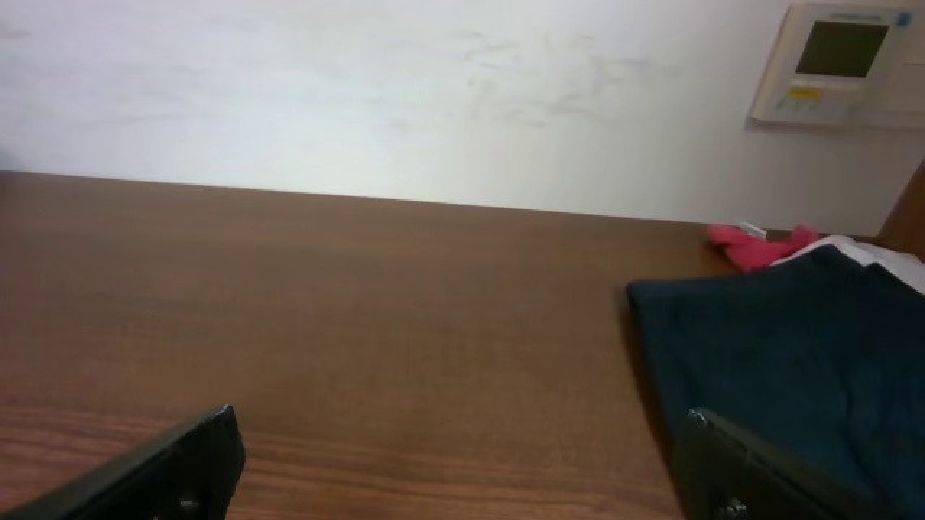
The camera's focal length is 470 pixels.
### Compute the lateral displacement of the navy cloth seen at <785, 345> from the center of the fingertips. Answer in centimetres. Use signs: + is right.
+25.1

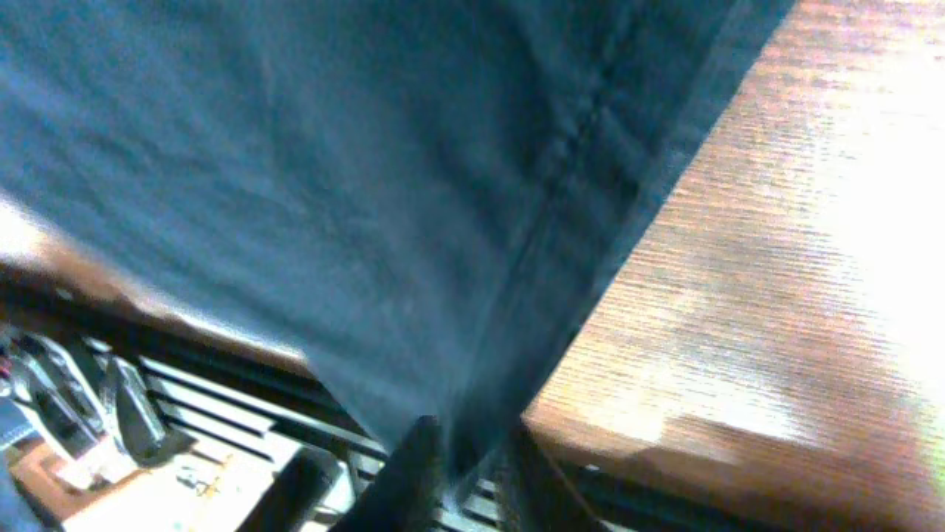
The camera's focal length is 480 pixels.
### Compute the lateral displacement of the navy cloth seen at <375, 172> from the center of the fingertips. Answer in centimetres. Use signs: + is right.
-2.9

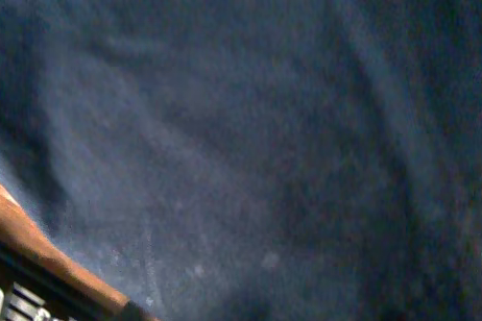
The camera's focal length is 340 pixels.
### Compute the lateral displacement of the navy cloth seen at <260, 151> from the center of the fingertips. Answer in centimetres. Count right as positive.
+2.4

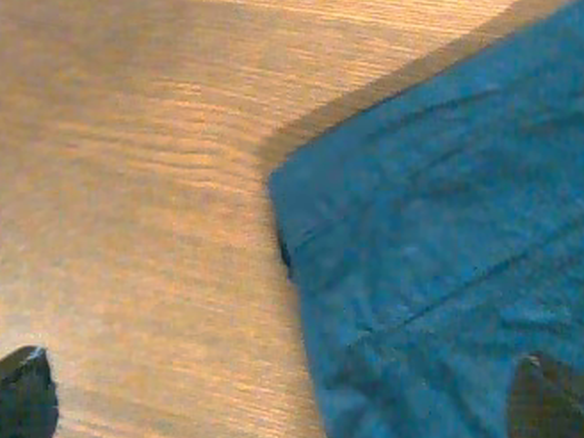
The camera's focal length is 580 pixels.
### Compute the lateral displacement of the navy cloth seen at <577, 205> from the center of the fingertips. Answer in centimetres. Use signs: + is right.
+13.5

